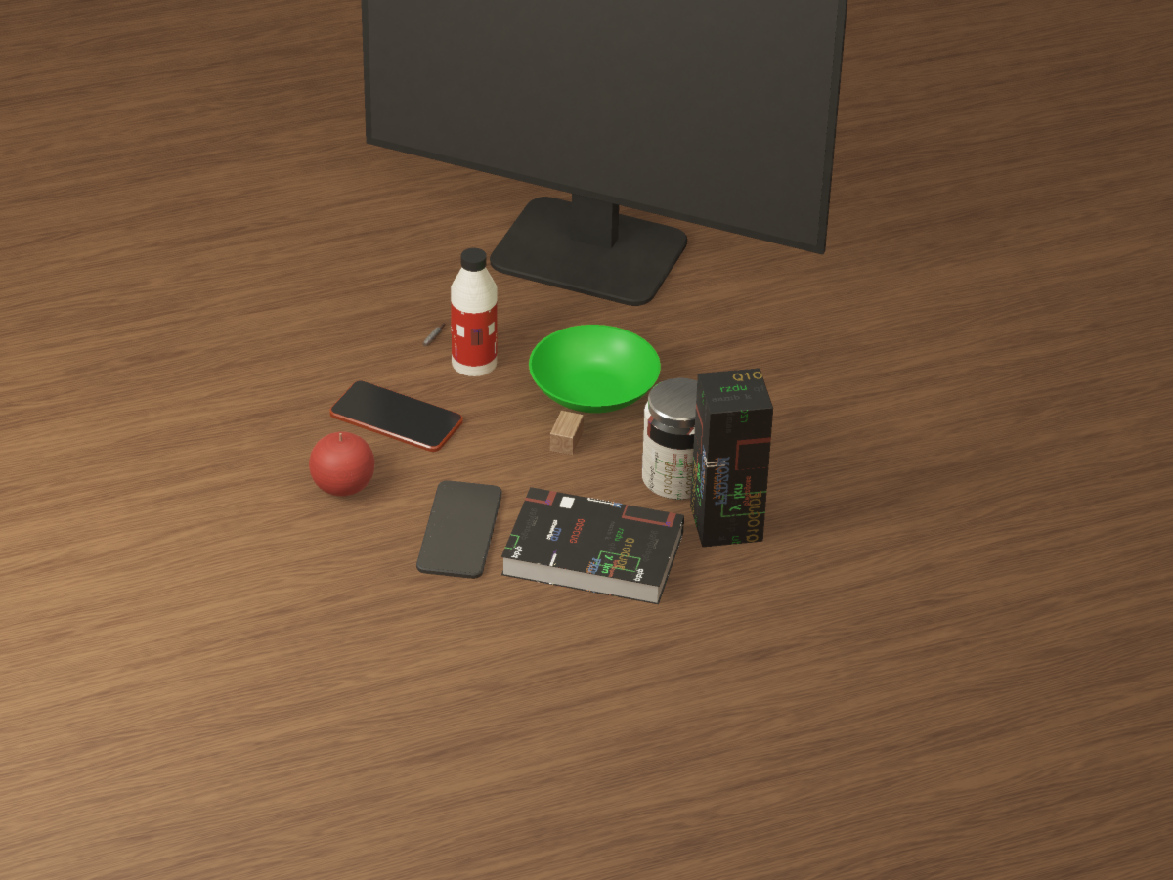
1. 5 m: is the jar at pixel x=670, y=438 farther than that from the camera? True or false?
False.
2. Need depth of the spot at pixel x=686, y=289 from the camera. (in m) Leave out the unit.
3.64
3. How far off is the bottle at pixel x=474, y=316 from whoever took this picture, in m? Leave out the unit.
3.44
